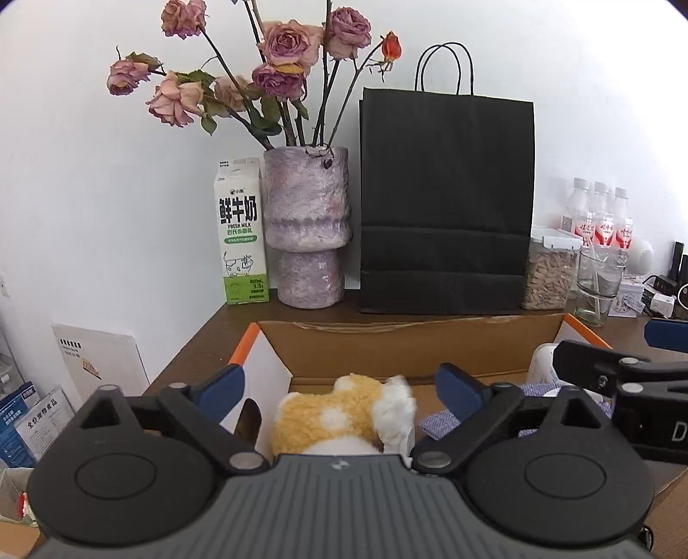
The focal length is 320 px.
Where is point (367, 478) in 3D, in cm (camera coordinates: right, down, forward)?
(0.5, 3.7, 5.4)

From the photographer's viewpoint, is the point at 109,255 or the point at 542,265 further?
the point at 109,255

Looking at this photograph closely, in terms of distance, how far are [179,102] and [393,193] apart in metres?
0.305

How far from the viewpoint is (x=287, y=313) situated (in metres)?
0.486

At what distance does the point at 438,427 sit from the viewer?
0.213 metres

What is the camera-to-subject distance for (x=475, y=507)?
1.73 inches

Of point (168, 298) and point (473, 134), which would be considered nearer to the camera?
point (473, 134)

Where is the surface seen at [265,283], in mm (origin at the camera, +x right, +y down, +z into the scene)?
(-124, -7, 510)

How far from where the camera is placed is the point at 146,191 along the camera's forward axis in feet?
1.837

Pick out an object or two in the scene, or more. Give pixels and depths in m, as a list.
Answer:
- open cardboard box (403, 348): 0.301 m
- milk carton (241, 232): 0.476 m
- black paper bag (445, 202): 0.422 m

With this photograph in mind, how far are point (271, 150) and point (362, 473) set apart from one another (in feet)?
1.432

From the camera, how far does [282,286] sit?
0.500 metres

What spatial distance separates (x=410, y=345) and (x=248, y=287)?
0.305 m

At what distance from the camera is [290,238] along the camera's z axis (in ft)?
1.449

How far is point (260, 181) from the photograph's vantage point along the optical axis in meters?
0.458

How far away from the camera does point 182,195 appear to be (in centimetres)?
55.9

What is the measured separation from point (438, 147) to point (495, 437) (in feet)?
1.365

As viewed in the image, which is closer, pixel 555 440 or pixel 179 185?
pixel 555 440
